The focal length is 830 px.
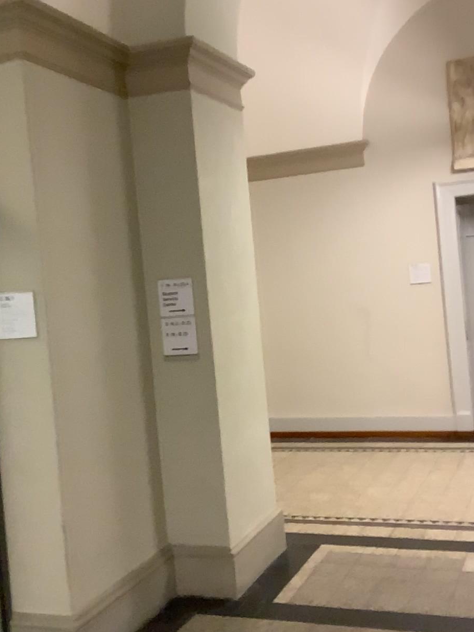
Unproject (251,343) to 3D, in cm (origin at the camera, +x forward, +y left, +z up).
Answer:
(499, -9, -17)

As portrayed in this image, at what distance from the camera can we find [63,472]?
3745 millimetres

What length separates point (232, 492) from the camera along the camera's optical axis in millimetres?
4667

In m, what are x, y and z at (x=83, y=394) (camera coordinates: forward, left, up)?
(3.92, 0.73, -0.37)

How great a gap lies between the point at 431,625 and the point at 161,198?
8.25ft

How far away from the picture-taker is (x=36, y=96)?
12.4 feet

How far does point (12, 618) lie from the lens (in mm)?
3808

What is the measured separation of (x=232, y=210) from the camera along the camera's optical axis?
4927mm

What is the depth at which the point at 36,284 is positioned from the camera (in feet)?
12.3

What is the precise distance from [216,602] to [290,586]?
0.41 meters

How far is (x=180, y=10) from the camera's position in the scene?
4.42 m

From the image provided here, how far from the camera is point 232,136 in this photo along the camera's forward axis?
4844mm

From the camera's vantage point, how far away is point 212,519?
459cm

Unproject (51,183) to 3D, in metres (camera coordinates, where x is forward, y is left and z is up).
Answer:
(3.85, 0.87, 0.62)

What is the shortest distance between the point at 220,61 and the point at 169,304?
140 cm

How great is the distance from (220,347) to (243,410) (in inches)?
17.3
